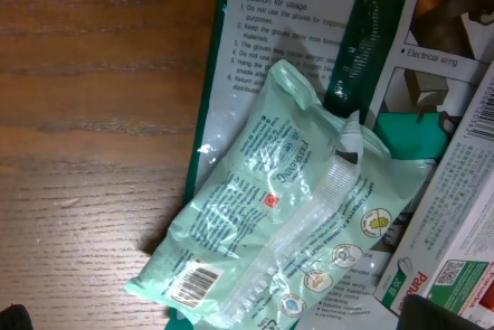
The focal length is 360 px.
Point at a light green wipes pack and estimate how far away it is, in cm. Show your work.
Location: (304, 195)
Endpoints: (209, 178), (342, 274)
Size in the image = sqrt((342 - 209)^2 + (274 - 178)^2) = 164 px
Real size ≈ 7.3 cm
Depth = focal length * real size / size in the image = 360 * 7.3 / 164 = 16.0 cm
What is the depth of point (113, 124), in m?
0.176
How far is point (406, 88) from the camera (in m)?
0.156
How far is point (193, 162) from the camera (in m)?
0.178
